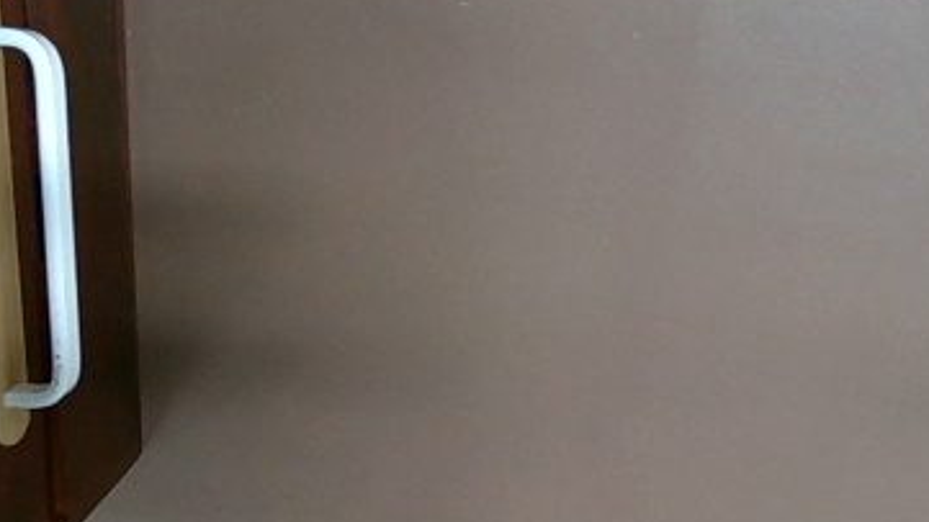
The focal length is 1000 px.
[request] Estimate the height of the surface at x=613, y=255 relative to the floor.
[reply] Relative to the floor, the height of the surface at x=613, y=255 is 0 millimetres.
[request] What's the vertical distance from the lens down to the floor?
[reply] The camera is 573 millimetres above the floor.
